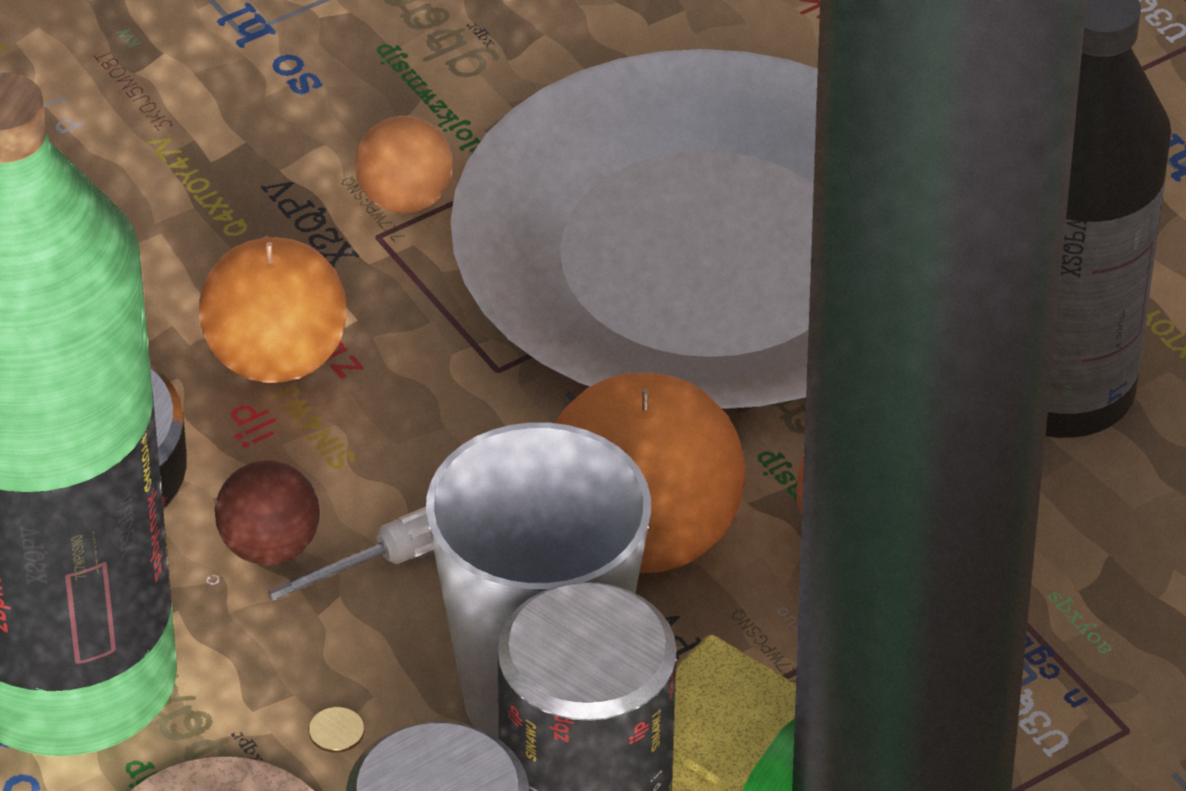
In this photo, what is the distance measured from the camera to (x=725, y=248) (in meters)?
1.998

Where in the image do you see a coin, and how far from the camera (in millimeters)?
(336, 730), 1812 millimeters

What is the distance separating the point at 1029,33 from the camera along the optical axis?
124.9 cm

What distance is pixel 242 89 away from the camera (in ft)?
6.798

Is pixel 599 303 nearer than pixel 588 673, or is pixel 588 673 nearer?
pixel 588 673

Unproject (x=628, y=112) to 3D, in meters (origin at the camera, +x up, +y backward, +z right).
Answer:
(0.127, -2.045, 0.016)

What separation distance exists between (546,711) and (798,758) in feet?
0.531

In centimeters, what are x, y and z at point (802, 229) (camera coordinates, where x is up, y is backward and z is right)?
(7.3, -200.6, 9.2)

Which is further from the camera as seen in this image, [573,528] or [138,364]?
[573,528]

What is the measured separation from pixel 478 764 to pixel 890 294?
0.382 metres

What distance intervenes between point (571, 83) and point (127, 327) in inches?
16.83

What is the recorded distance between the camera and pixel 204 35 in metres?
2.097

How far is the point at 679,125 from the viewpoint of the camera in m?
2.045

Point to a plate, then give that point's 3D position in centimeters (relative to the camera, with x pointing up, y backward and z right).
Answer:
[652, 222], at (7.6, -200.8, 2.6)

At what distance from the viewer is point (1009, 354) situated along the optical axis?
53.07 inches

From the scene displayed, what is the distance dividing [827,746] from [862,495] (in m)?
0.135

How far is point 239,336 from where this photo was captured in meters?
1.909

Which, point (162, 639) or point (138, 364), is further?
point (162, 639)

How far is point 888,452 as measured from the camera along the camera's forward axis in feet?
4.514
